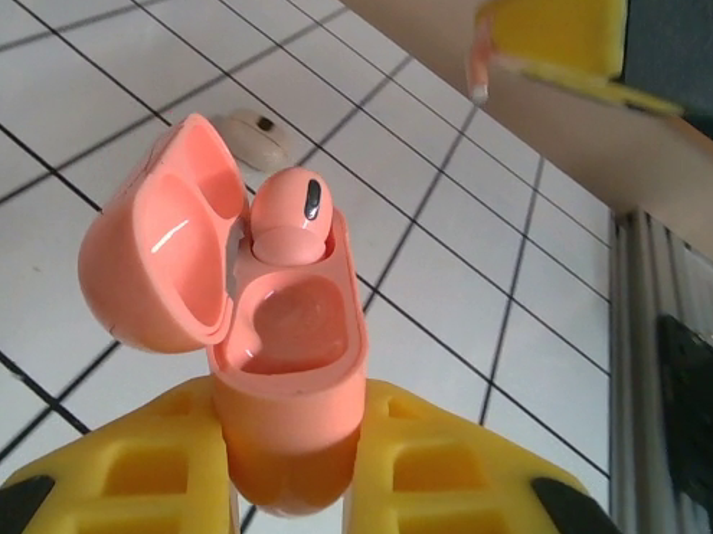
Q1. Scanning the photo from the right edge inward, does the lid at x=153, y=252 show up later than the seated earbud at x=294, y=205?
A1. yes

Q2. Suppose the camera were aimed squarely at the lid at x=153, y=252. Which way, left or right, should it pan to center the seated earbud at x=294, y=205?
A2. right

Q3. Someone ordered these by distance from the lens, farthest first: the seated earbud at x=294, y=205, then the lid at x=153, y=252. Is that wrong or correct?
A3. correct

